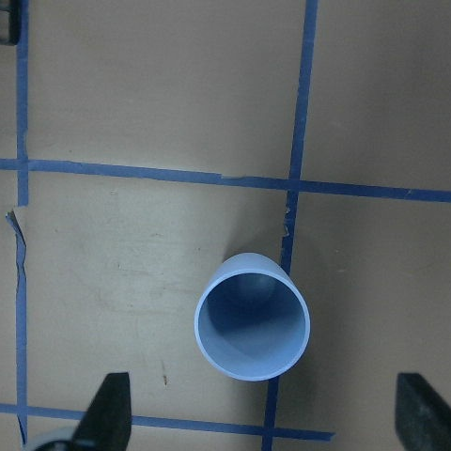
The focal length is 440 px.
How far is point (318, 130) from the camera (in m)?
0.38
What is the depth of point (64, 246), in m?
0.40
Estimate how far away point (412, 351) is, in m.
0.41
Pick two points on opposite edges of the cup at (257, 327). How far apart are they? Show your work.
True span ~ 8.2 cm
Endpoints: (210, 280), (293, 363)
Span in pixels = sqrt((293 - 210)**2 + (363 - 280)**2) = 117 px
